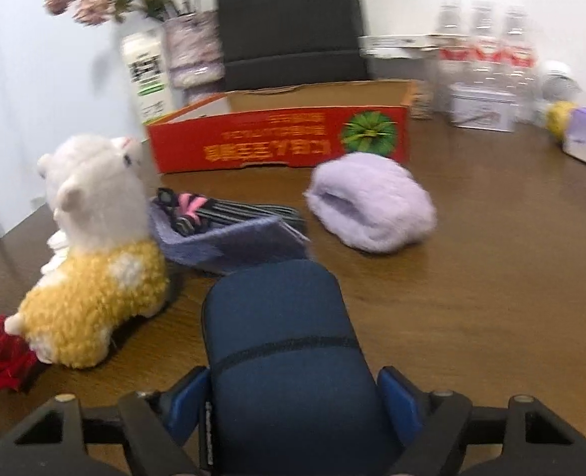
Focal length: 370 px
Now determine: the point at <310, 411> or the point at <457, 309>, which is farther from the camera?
The point at <457, 309>
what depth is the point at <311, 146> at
About 0.404 meters
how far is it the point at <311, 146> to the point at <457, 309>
About 0.262 meters
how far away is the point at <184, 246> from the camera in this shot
About 0.219 meters
